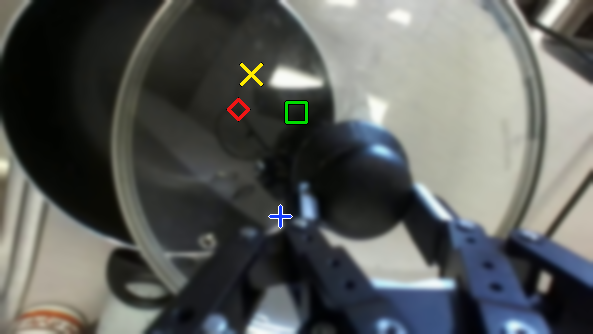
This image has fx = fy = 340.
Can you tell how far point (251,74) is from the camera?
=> Estimated at 19.5 centimeters.
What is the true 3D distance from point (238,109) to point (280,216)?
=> 7.1 centimeters or so.
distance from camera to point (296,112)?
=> Estimated at 20.2 centimeters.
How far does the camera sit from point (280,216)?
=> I'd estimate 21.5 centimeters.
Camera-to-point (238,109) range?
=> Around 19.9 centimeters.
